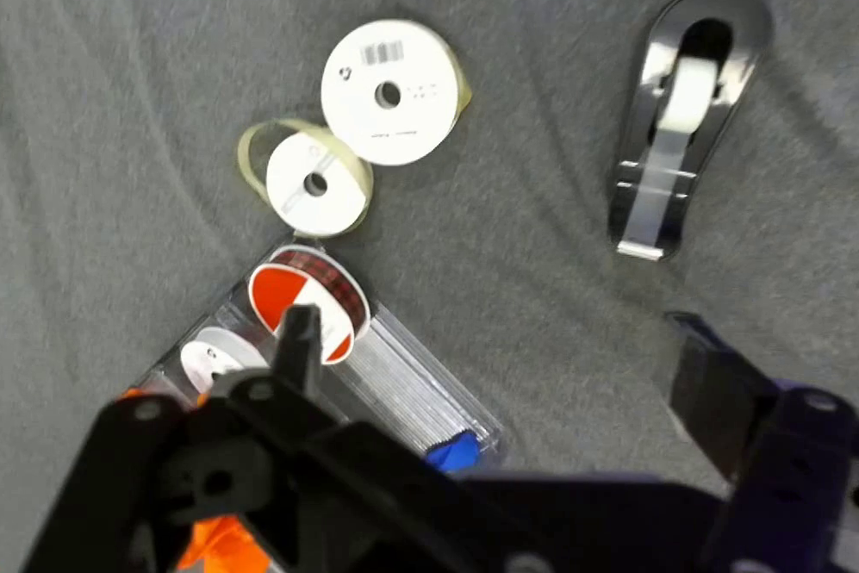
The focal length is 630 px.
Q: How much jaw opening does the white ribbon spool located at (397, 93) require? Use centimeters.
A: About 10.2 centimeters
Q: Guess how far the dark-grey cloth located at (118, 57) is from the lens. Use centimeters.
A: About 52.5 centimeters
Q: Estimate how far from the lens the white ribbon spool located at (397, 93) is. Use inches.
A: About 18.3 inches
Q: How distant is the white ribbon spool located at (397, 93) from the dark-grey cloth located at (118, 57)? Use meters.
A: About 0.242 meters
